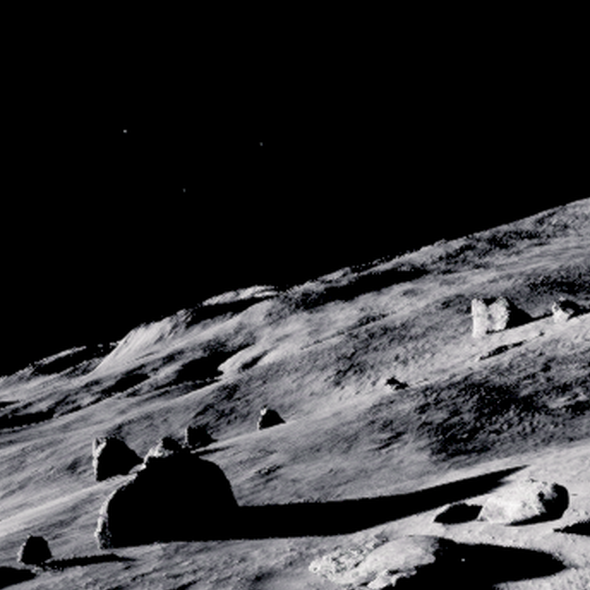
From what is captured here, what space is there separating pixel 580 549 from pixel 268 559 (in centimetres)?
409

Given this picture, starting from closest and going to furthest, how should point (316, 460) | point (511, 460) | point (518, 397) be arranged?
point (511, 460) < point (316, 460) < point (518, 397)

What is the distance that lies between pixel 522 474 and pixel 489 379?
19.9 m

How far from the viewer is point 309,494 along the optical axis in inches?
539

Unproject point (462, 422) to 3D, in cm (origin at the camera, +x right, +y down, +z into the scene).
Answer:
(587, 484, 2081)

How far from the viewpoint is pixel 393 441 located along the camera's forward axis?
19608mm

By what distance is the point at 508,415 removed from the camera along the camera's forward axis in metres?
20.5

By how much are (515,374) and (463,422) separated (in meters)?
9.28

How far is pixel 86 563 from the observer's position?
30.6 feet

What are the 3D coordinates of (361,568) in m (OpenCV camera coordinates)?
(0.75, 3.32, 6.49)

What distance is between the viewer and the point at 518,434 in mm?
16989

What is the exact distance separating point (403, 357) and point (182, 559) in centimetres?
6851

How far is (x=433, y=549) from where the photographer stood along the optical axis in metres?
6.17

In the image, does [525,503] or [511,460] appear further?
[511,460]

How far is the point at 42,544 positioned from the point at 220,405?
67491 mm

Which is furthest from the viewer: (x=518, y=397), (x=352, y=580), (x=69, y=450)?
(x=69, y=450)

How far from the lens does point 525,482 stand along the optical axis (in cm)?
670

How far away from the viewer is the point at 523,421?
62.5 feet

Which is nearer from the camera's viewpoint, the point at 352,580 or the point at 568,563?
the point at 568,563

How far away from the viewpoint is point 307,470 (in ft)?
56.1

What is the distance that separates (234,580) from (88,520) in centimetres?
1097

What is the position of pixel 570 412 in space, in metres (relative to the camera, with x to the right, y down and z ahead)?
(8.68, 4.01, 19.17)

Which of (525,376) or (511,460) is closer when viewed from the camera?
(511,460)
